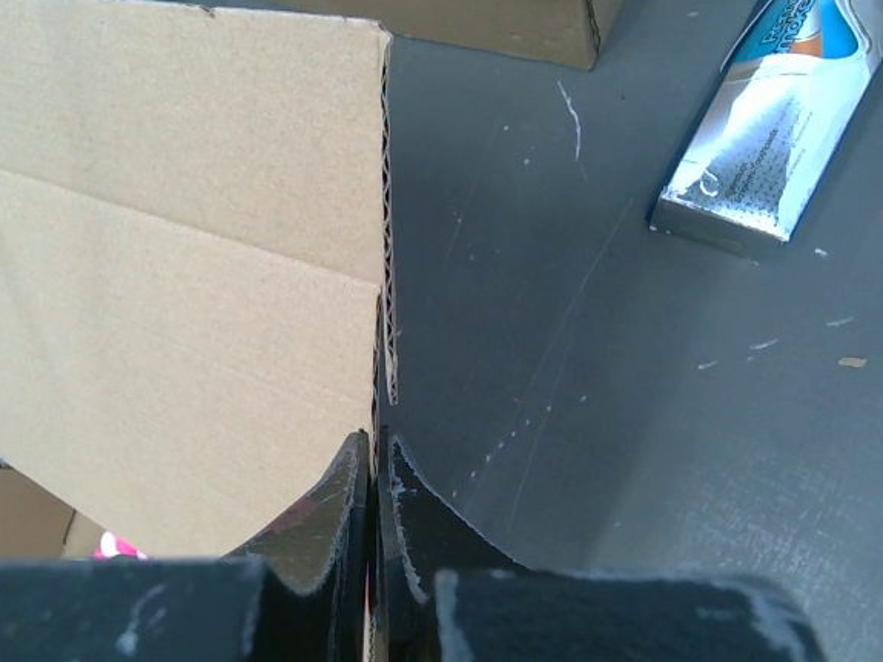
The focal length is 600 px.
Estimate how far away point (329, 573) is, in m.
0.069
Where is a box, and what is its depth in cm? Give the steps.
Pixel: (802, 65)
Edges: (722, 86), (837, 144)
Span in pixels = √((837 − 722)² + (144 − 86)²) = 129 px
Physical span ≈ 4.4 cm
Depth = focal length × physical span / span in pixels = 600 × 4.4 / 129 = 20.5 cm
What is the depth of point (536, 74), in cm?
29.3
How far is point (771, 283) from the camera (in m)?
0.245
